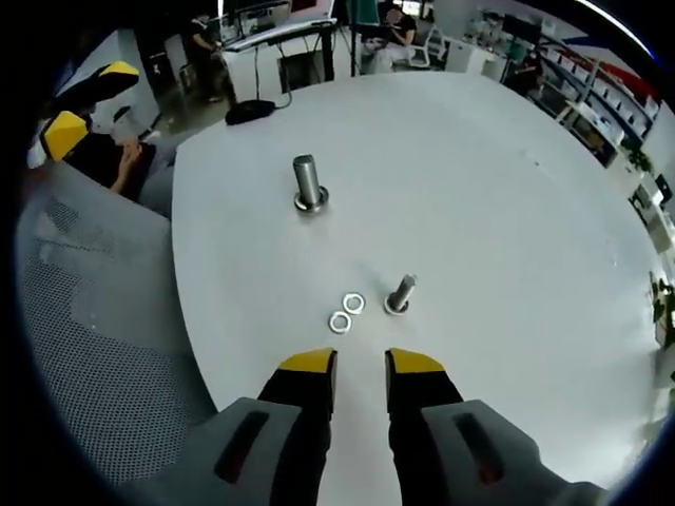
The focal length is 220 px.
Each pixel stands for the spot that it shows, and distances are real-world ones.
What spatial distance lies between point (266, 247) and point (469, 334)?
0.690 ft

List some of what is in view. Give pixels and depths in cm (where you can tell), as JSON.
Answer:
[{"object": "grey mesh chair", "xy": [95, 316]}, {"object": "short threaded stud", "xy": [401, 294], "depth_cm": 14.6}, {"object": "white table", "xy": [506, 211], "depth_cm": 23.6}]

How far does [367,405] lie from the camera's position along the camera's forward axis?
143 millimetres

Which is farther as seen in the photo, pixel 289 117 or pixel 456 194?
pixel 289 117

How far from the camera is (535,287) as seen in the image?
7.27 inches

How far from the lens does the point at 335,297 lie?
7.39 inches

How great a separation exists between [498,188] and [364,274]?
0.752ft

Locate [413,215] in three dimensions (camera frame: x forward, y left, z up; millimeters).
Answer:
(230, -64, 38)

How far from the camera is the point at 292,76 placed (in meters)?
1.772

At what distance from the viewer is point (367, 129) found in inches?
12.51

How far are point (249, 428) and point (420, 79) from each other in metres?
0.739

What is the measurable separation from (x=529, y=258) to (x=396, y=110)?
0.342 m

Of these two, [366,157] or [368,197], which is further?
[366,157]

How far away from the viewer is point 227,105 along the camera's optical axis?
2.101 metres

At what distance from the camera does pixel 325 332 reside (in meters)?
0.173

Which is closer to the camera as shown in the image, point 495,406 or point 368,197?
point 495,406

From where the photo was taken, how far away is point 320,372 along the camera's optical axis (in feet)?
0.268

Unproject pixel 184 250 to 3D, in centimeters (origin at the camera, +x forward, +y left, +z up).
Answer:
(21.3, 20.5, 0.1)
